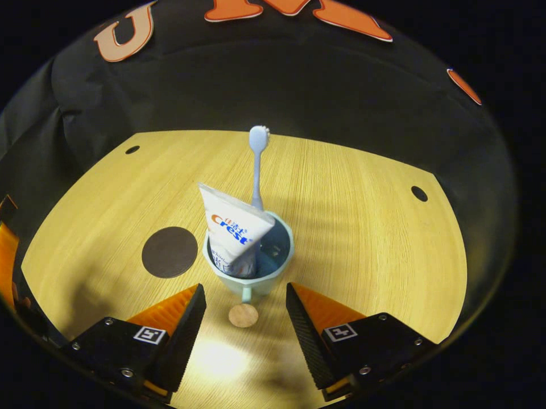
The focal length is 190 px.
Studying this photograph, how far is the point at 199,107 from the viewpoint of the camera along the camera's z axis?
0.48 meters

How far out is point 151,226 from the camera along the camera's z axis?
262 millimetres

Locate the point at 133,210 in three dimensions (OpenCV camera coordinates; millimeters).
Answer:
(-257, 6, 281)

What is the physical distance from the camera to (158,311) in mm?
82

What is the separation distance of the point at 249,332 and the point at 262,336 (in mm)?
17

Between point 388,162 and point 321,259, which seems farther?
point 388,162

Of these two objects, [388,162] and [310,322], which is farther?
[388,162]

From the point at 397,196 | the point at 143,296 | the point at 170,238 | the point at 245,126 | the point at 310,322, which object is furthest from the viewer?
the point at 245,126

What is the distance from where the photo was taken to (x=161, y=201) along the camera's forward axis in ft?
0.99

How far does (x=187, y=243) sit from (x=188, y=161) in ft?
0.79

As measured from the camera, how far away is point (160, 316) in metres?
0.08

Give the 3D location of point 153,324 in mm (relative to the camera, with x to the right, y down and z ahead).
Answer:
(-62, 74, 66)

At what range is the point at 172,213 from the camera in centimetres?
28.3

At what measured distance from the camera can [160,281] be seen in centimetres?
19.9

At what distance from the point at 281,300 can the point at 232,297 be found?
61 mm

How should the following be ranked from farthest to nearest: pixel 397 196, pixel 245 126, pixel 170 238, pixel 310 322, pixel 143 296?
pixel 245 126
pixel 397 196
pixel 170 238
pixel 143 296
pixel 310 322

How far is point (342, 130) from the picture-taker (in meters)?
0.46

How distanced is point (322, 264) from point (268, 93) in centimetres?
45.8

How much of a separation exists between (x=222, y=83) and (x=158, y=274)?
52.8cm

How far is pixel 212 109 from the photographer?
486 millimetres

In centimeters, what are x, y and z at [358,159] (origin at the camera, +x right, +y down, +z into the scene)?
(22.1, -13.1, 43.3)

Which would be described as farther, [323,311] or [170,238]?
[170,238]

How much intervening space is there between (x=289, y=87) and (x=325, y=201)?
33.4cm
